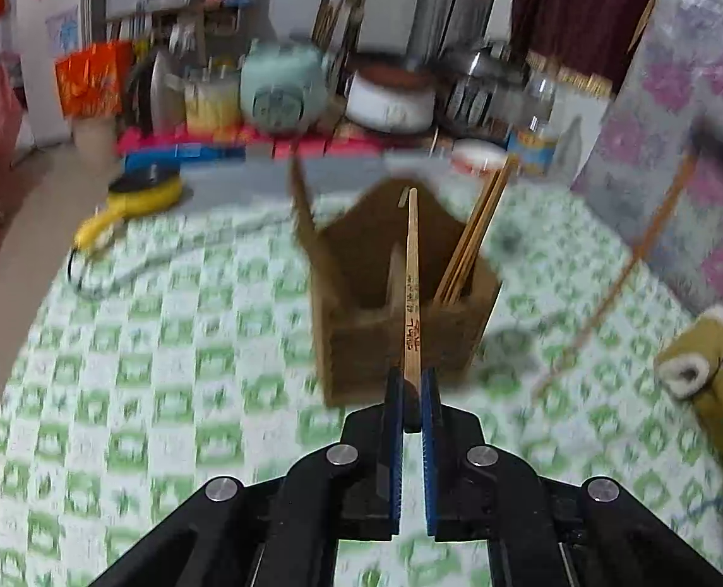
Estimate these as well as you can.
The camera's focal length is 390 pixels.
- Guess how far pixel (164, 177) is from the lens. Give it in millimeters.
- Pixel (164, 177) sits about 626 mm away.
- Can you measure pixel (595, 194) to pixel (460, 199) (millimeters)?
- Straight line: 356 mm.
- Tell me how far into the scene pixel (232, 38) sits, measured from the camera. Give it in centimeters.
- Somewhere near 167.2 cm.
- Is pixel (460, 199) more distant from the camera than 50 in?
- no
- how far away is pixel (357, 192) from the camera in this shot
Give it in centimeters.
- Looks like 69.5 cm.
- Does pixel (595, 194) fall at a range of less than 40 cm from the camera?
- no
